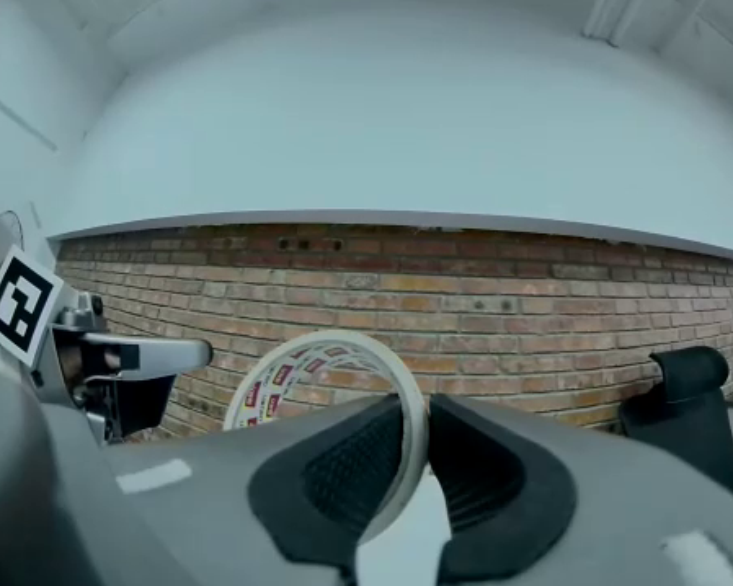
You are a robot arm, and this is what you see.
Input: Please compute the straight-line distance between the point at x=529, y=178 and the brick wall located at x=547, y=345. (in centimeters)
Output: ~53.4 centimetres.
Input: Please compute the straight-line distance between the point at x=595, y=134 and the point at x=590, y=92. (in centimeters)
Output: ~32.3 centimetres.
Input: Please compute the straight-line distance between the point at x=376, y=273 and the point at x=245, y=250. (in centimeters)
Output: ~51.1 centimetres.
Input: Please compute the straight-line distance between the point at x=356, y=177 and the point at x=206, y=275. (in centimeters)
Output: ~69.9 centimetres.
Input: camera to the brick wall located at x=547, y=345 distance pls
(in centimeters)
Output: ~63.9 centimetres.
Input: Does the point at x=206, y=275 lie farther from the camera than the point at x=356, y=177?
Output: Yes.
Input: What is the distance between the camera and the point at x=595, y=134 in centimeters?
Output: ~58.2 centimetres.
